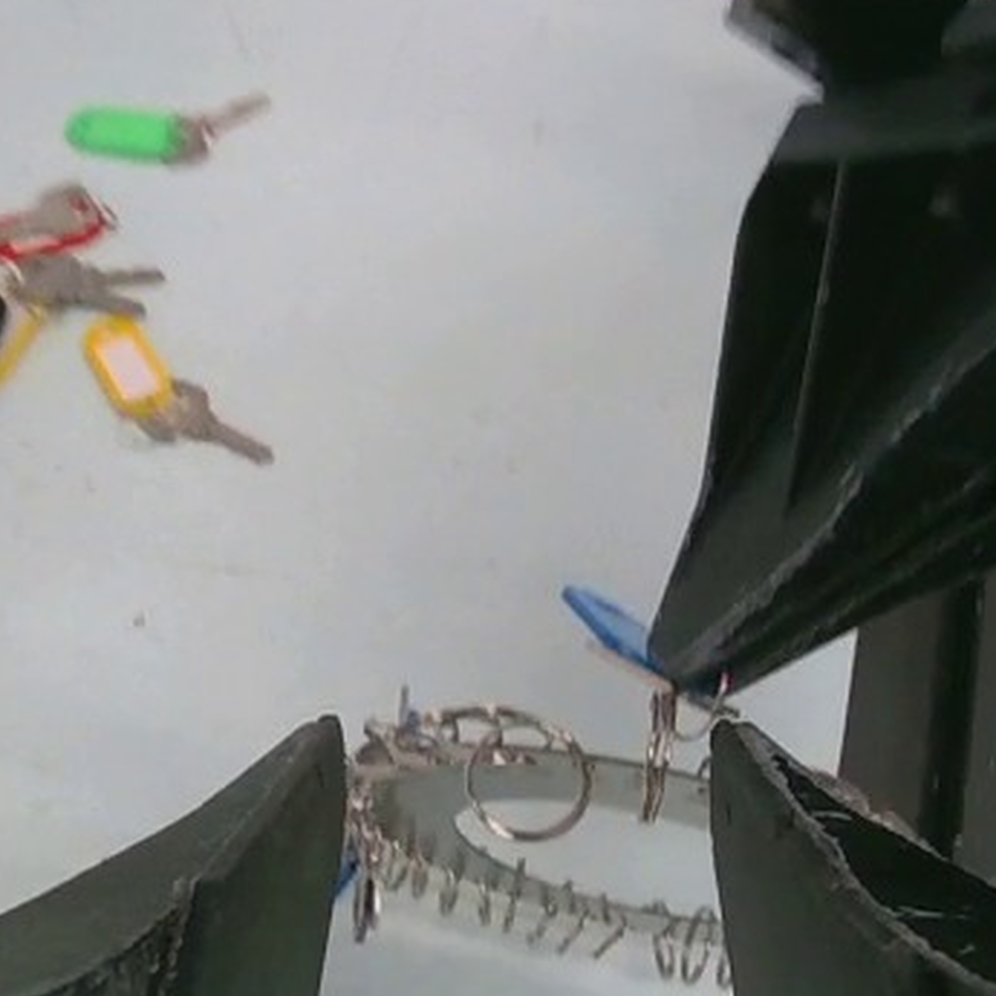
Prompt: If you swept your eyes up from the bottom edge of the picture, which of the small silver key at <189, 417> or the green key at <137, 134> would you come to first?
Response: the small silver key

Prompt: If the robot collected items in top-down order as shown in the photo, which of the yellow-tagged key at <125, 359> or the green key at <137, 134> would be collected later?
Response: the yellow-tagged key

